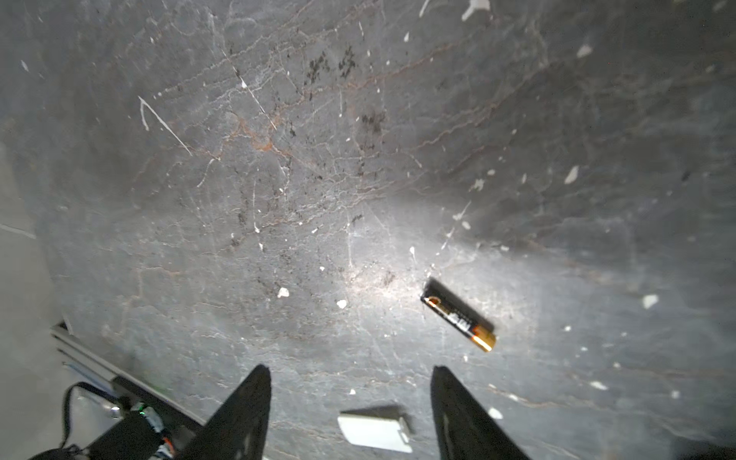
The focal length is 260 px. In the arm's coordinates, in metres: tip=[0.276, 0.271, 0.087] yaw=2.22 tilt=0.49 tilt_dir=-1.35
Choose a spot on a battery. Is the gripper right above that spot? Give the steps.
Battery: pixel (438, 298)
Going straight down, the gripper lands at: (402, 285)
Error right in the picture ~ 0.022 m
Error up in the picture ~ 0.001 m
Picture right, in the arm's axes = (cos(yaw), sin(yaw)) = (cos(2.22), sin(2.22)) = (-0.605, 0.797)
Picture up, in the arm's axes = (-sin(yaw), cos(yaw)) = (-0.797, -0.605)
Move = error right * picture right + error up * picture up = 0.022 * (-0.605, 0.797) + 0.001 * (-0.797, -0.605) = (-0.014, 0.017) m
Goal = tip + move = (0.276, 0.271) + (-0.014, 0.017) = (0.262, 0.288) m
Distance to move = sqrt((-0.014)**2 + 0.017**2) = 0.022 m
Lined up (within 0.02 m)? 0.022 >= 0.02, so no
